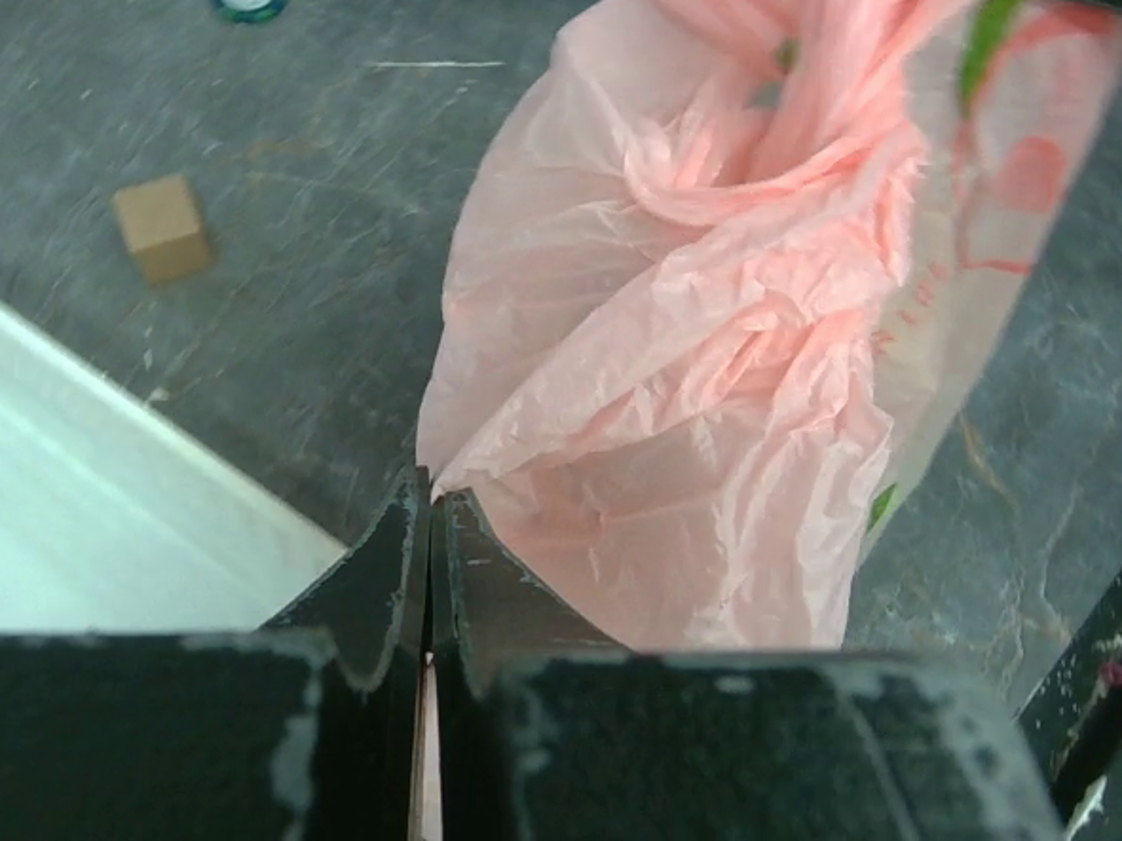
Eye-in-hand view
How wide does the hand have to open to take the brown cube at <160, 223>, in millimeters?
31 millimeters
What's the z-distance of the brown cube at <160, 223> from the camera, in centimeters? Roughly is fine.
34 centimeters
